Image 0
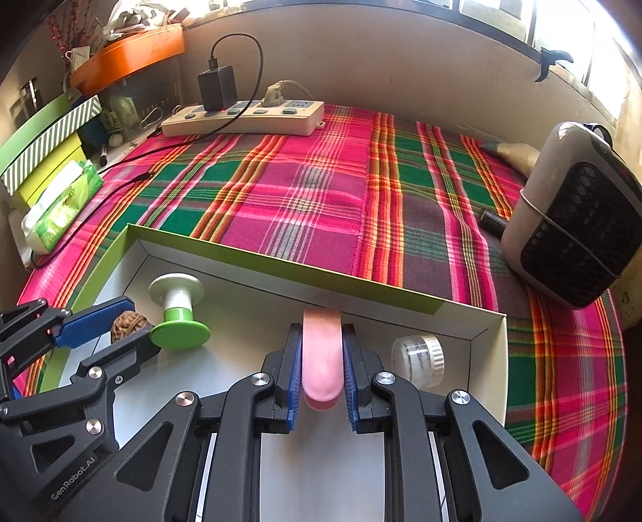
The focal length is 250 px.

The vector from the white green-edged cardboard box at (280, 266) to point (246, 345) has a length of 0.05 m.
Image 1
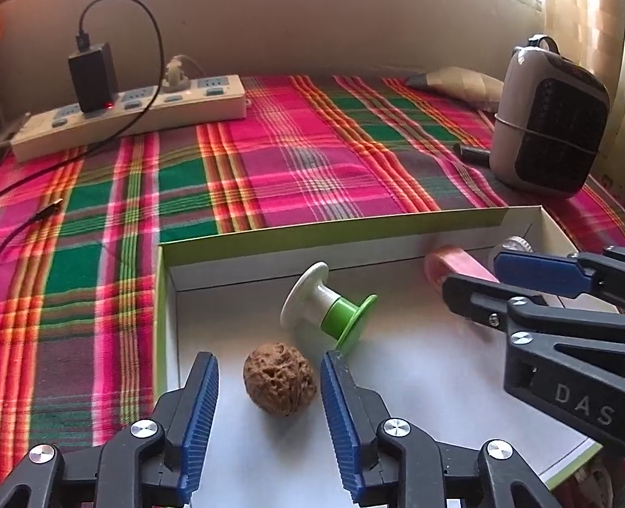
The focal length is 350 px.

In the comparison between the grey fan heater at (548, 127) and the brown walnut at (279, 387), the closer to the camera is the brown walnut.
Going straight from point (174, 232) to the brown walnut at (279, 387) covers 0.13 m.
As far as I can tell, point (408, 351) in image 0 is 0.10 m from the camera.
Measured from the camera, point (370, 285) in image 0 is 0.11 m away.
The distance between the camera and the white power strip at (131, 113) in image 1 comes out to 0.28 m.
